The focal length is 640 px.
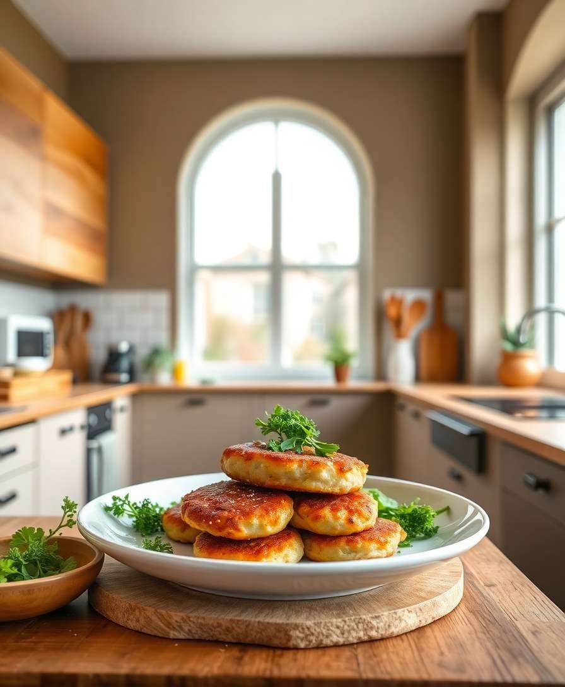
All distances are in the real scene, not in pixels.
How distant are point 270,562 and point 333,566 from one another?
69 millimetres

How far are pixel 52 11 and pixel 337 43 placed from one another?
1.70 metres

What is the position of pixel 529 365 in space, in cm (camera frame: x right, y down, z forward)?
(128, 12, 333)

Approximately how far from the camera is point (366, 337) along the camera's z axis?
436 cm

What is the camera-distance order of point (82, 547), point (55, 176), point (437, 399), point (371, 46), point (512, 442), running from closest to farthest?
point (82, 547) < point (512, 442) < point (437, 399) < point (55, 176) < point (371, 46)

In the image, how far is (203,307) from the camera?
445 cm

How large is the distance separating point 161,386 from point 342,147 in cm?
203

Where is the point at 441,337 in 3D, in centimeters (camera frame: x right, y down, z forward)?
(102, -4, 411)

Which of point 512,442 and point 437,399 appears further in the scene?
point 437,399

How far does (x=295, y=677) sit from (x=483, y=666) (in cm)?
15

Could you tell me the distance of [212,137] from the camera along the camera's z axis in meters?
4.45

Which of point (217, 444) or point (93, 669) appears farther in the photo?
point (217, 444)

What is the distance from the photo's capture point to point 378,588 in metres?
0.66

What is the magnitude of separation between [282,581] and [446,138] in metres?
4.13

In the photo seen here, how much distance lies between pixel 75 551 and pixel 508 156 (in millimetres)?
3669

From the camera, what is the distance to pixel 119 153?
4.31m

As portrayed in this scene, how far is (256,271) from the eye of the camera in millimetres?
4414

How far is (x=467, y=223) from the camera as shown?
3994 mm

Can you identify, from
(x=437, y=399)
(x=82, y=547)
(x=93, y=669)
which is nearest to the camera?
(x=93, y=669)

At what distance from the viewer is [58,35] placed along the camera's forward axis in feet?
12.9

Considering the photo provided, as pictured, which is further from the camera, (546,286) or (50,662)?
(546,286)

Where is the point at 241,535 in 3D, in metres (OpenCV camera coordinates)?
(-0.04, 0.18, 0.60)

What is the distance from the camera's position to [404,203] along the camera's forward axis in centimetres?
423
